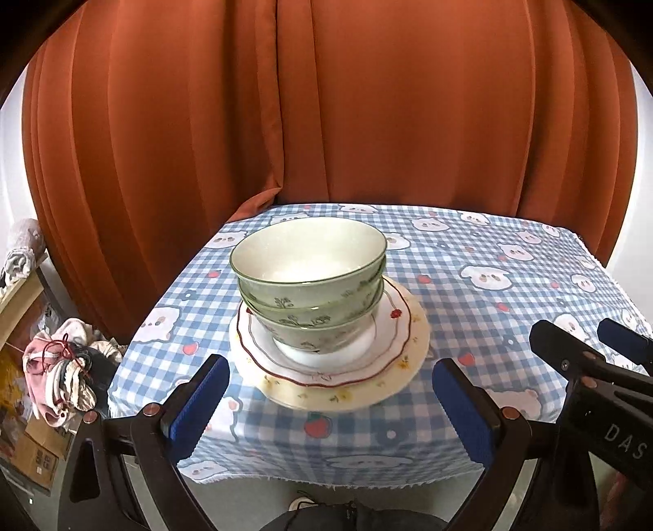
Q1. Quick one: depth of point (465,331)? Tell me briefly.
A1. Approximately 0.29 meters.

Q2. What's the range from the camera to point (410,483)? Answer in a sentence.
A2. That's 0.25 meters.

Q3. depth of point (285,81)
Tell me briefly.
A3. Close to 0.43 meters.

